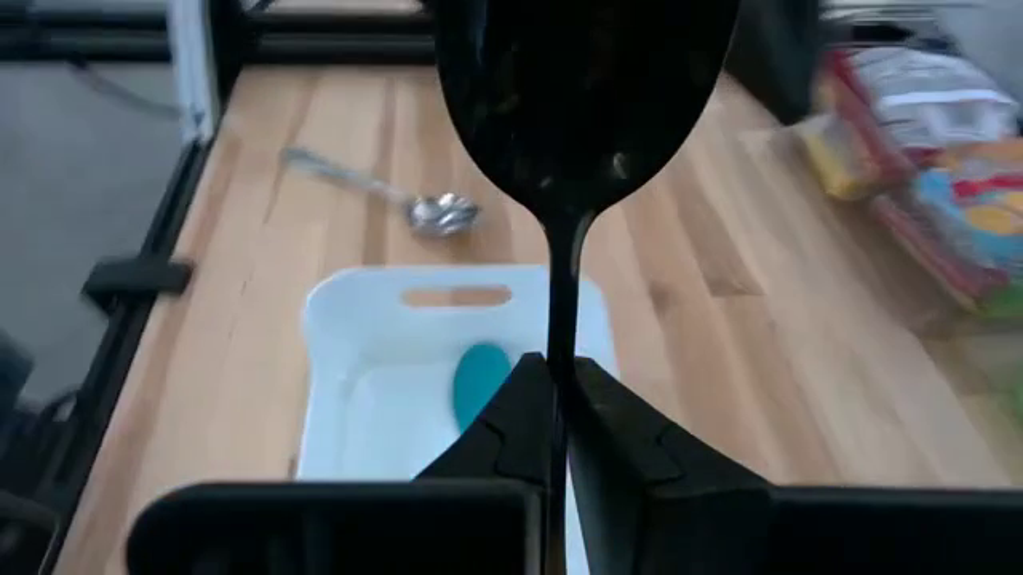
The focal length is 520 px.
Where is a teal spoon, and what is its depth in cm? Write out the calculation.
Location: (485, 364)
Edges: (454, 407), (500, 346)
Apparent span = √((500 − 454)² + (407 − 346)²) = 76 px
Actual span ≈ 4.3 cm
Depth = focal length × actual span ÷ apparent span = 520 × 4.3 ÷ 76 = 29.4 cm
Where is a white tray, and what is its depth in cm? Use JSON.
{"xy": [389, 345], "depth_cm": 29.2}
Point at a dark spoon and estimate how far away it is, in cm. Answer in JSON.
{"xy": [577, 77], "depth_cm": 8.5}
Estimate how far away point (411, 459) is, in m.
0.275
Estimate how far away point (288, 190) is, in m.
0.396
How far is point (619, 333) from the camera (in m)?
0.337
